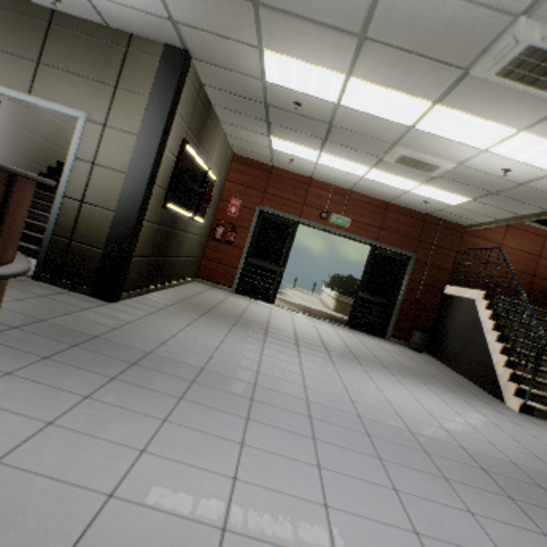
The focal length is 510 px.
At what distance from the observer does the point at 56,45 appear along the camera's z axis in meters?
6.41

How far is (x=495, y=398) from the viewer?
836 centimetres

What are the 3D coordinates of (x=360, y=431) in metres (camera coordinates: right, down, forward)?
(0.72, 1.31, 4.17)

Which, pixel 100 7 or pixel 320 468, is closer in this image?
pixel 320 468

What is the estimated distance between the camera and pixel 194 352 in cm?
521

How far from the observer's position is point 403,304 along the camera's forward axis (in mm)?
12600

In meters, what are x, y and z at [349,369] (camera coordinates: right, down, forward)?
(1.04, 1.31, 6.89)

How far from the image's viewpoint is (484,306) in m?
9.97

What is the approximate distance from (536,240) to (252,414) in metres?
11.2

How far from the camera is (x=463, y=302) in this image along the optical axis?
11.4m

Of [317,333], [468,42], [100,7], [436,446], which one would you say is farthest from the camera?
[317,333]

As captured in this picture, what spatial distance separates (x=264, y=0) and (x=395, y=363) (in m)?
6.35

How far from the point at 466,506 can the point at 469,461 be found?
110 cm

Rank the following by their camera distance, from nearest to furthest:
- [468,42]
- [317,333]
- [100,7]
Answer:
[468,42] → [100,7] → [317,333]

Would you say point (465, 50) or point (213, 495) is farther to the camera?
point (465, 50)

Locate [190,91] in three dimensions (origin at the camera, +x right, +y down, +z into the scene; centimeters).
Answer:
(-114, -252, 709)

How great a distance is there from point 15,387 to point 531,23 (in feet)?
13.6

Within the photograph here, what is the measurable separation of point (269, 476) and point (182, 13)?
465 centimetres

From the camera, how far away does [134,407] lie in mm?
3232

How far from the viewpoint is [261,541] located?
216 cm

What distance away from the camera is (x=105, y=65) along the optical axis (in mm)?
6403

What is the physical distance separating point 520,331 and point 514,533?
23.1 feet

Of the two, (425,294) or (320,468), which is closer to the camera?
(320,468)
